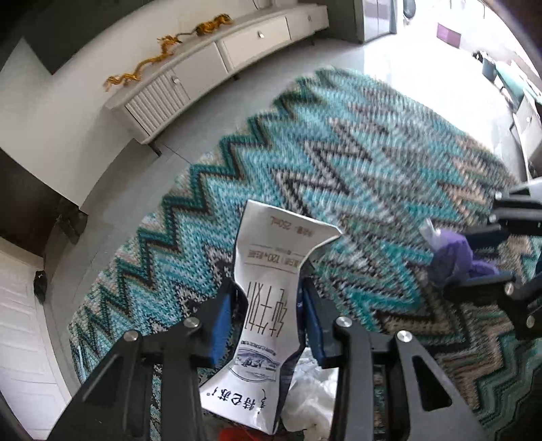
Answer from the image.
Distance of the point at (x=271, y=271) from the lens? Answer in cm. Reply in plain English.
Maybe 10.6 centimeters.
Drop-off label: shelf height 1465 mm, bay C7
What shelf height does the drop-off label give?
1465 mm
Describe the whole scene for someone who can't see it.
A black gripper is holding a crumpled white item with dark line drawings on it, above a teal, brown and grey zigzag rug. Another dark robotic gripper comes in from the right with something purple. Behind them are a grey floor and a low white cabinet with a gold-coloured ornament on top.
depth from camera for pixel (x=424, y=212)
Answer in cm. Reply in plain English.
The depth is 13.6 centimeters.
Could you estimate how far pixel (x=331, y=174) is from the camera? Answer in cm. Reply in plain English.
Approximately 16.8 centimeters.
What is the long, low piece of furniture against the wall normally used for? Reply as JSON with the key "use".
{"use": "storing household items"}
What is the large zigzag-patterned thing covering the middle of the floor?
It is a rug.
